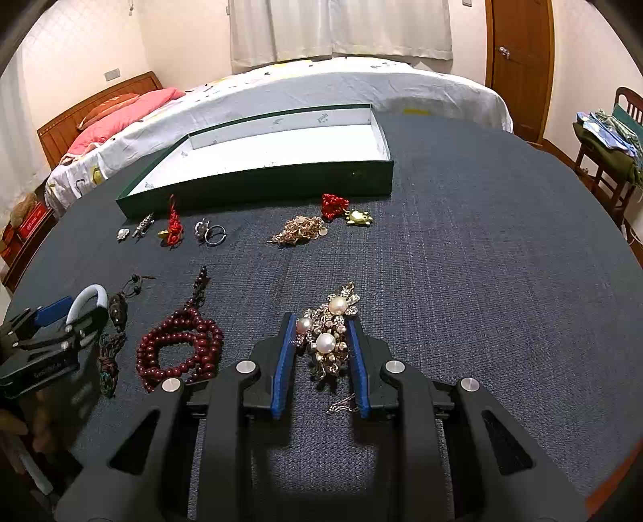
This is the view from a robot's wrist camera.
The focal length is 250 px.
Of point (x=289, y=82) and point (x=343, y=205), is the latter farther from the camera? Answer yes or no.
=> no
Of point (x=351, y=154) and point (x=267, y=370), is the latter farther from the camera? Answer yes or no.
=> no
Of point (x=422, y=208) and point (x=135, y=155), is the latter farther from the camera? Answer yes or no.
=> yes
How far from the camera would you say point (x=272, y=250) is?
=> 18.0 cm
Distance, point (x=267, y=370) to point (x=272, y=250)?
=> 11.5 cm
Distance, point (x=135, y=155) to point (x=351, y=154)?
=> 75.5 cm
